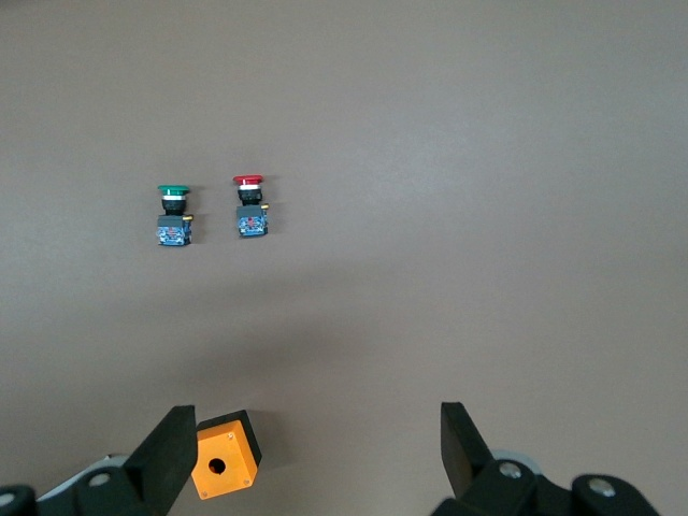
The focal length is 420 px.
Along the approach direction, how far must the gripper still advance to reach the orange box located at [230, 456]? 34.2cm
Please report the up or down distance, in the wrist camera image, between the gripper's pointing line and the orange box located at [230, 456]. down by 23.3cm
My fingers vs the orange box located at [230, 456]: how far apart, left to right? left by 13.4cm
